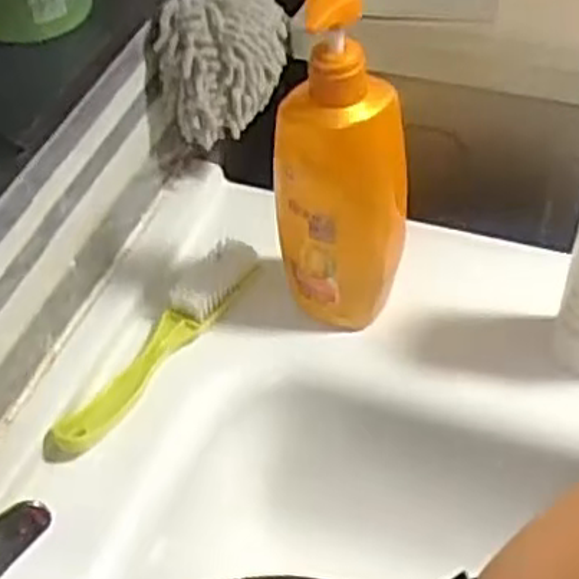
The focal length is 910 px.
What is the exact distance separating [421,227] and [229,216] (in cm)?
17.9

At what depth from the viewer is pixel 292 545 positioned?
0.769 m

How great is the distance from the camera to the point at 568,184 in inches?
31.84

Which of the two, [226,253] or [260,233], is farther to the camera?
[260,233]

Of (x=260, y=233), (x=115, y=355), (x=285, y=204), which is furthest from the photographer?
(x=260, y=233)

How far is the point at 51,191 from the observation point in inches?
25.34

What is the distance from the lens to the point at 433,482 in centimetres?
71.2

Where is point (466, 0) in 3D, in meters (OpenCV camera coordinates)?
(0.142, -0.231, 0.767)

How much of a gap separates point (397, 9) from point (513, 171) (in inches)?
6.75

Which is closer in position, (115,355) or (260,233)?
(115,355)

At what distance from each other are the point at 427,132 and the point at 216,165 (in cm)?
18.8

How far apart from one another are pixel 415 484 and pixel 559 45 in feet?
1.210

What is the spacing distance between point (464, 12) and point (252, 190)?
231 millimetres

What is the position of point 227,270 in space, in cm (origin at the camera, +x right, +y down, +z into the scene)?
(-5.2, -1.5, 76.2)

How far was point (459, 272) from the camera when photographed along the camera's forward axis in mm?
792

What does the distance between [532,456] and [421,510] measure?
104mm

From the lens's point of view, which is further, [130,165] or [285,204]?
[130,165]

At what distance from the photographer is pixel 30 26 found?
490 millimetres

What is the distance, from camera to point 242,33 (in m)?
0.726

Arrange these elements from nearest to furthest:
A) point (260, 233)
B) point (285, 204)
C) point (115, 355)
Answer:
point (285, 204) < point (115, 355) < point (260, 233)

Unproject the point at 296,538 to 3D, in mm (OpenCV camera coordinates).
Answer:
(6, 214, 767)

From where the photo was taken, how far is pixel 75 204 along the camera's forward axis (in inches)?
27.04

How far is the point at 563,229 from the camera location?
0.841 meters
